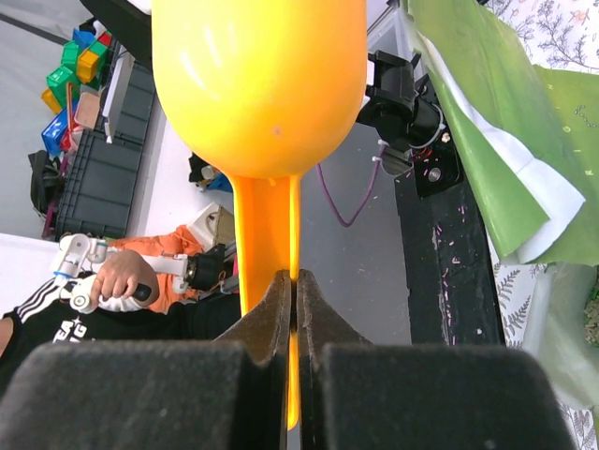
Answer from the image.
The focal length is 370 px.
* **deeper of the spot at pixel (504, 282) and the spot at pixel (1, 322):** spot at pixel (1, 322)
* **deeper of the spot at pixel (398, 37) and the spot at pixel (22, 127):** spot at pixel (22, 127)
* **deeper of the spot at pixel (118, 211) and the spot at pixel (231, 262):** spot at pixel (118, 211)
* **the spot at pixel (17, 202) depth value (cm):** 210
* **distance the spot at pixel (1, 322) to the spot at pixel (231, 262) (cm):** 63
